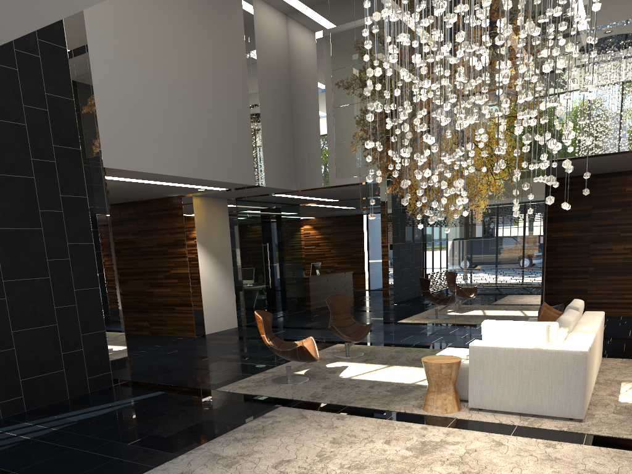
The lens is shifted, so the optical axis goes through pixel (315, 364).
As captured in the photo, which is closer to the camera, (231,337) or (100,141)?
(100,141)

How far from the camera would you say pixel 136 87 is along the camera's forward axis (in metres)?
7.13

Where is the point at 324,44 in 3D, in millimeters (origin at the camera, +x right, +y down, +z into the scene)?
(163, -5818, 9673)

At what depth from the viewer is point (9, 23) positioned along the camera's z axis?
2.60 m

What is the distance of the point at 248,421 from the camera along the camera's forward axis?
17.4 ft

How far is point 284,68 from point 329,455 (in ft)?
27.9

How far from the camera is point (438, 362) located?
5.12 metres

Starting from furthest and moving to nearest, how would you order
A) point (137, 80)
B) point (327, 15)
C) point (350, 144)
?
point (327, 15)
point (350, 144)
point (137, 80)

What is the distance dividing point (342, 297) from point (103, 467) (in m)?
5.00

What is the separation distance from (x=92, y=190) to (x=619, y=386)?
6.63 meters

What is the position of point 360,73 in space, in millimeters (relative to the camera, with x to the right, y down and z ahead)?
(717, -4662, 8524)

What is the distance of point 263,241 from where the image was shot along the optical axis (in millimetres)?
12741

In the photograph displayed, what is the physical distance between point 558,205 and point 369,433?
28.0 feet

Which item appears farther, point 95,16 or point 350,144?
point 350,144

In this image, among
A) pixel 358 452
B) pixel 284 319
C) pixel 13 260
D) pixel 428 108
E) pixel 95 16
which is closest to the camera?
pixel 358 452

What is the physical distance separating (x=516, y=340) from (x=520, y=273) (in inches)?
164

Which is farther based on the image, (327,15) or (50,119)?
(327,15)

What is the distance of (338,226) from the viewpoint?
65.4 ft

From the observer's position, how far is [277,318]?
520 inches

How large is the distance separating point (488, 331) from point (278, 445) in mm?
2355

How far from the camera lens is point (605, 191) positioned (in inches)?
410

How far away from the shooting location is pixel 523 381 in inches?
194

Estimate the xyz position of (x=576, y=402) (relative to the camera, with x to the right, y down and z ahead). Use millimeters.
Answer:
(2315, 331, 4735)
